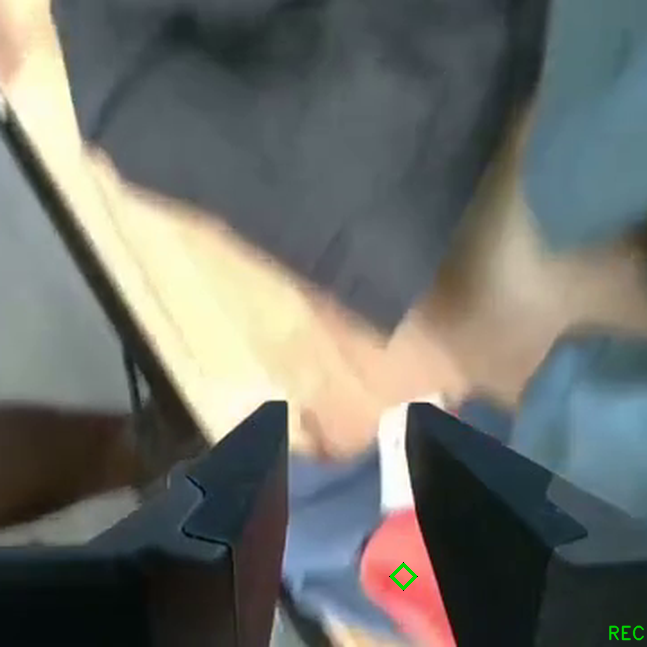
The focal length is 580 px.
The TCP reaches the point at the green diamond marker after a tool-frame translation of 3.7 cm to the right, 13.9 cm down and 10.6 cm forward.
